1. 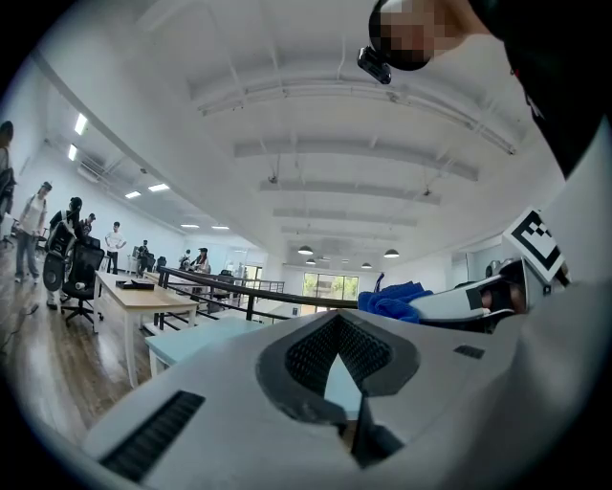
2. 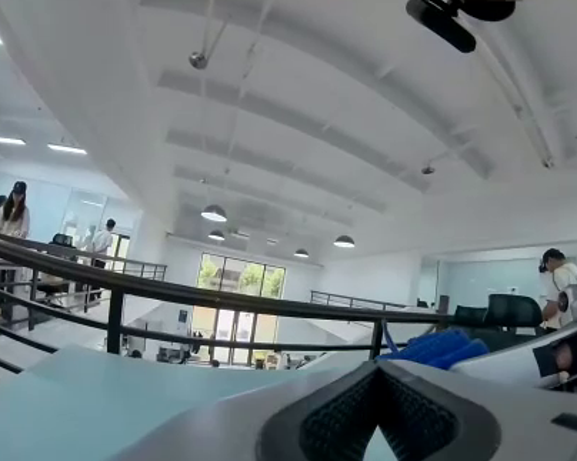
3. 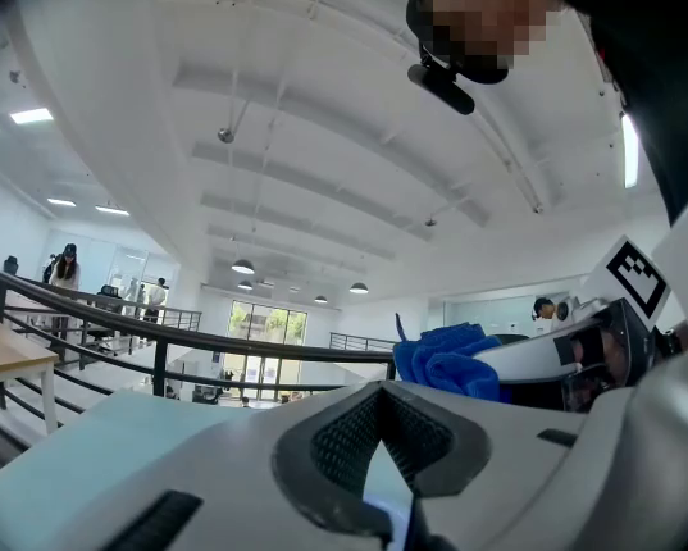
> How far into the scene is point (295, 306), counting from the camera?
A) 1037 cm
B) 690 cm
B
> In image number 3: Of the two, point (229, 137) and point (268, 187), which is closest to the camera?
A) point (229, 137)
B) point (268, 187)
A
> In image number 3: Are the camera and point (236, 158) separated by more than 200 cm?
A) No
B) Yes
B
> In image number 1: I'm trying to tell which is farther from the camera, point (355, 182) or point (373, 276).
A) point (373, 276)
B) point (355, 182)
A
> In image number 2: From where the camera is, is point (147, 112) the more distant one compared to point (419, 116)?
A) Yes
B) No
A
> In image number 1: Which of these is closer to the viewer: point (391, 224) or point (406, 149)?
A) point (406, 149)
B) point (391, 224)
A
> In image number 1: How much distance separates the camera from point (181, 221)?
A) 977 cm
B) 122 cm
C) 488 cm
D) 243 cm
C
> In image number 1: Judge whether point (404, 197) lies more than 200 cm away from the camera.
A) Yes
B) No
A
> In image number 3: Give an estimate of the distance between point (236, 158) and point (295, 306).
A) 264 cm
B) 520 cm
B
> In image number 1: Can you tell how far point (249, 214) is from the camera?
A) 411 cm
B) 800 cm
A
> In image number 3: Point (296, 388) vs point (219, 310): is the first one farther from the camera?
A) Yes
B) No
B
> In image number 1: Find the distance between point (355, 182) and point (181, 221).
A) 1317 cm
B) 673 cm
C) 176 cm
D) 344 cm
B
